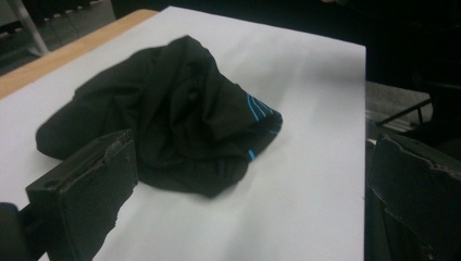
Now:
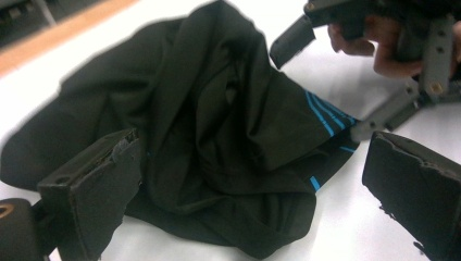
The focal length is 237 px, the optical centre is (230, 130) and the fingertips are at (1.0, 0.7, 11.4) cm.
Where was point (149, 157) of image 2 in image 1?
[140, 135]
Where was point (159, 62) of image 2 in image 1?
[146, 75]
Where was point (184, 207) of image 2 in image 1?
[161, 162]
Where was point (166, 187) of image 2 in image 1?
[151, 152]
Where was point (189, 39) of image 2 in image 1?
[166, 61]
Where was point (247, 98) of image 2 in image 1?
[203, 97]
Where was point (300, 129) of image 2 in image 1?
[237, 116]
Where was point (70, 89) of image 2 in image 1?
[84, 93]
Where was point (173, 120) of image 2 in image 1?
[155, 112]
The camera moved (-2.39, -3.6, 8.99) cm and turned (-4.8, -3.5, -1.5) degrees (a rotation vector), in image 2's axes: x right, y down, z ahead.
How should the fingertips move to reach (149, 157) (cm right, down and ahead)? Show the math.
Same point in image 1: (140, 135)
Lens distortion: small
Corrected for the turn = (140, 135) rotated by (4.8, 3.5, 1.5) degrees = (156, 113)
Parallax in y = 113 - 157 = -44 px
Pixels from centre = 113 - 130 = -17 px
Depth = (focal length · move down - pixels from centre · move ahead) / parallax = (237 · (-3.6) - (-17) · 8.99) / (-44) = (-853.2 - (-152.83)) / (-44) = -700.37 / (-44) = 15.9 cm
Right of the camera = (x - centre x) · depth / focal length = (149 - 230) · 15.9 / 237 = -5.4 cm
Down from the camera = (y - centre y) · depth / focal length = (157 - 130) · 15.9 / 237 = 1.8 cm
From the fingertips = (right, down, depth) - fingertips = (-5.4, 1.8, 15.9) - (1.0, 0.7, 11.4) = (-6.4, 1.1, 4.5) cm
If I closed now, would that point be between the fingertips? no
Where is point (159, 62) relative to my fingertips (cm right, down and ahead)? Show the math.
Same point in image 1: (146, 75)
Lens distortion: small
Corrected for the turn = (146, 75) rotated by (4.8, 3.5, 1.5) degrees = (162, 53)
Parallax in y = 53 - 62 = -9 px, too small to triangulate
Depth by eye ≈ 16.3 cm
Right of the camera = (x - centre x) · depth / focal length = (159 - 230) · 16.3 / 237 = -4.9 cm
Down from the camera = (y - centre y) · depth / focal length = (62 - 130) · 16.3 / 237 = -4.7 cm
From the fingertips = (right, down, depth) - fingertips = (-4.9, -4.7, 16.3) - (1.0, 0.7, 11.4) = (-5.9, -5.4, 4.9) cm
If I closed now, would that point be between the fingertips? no
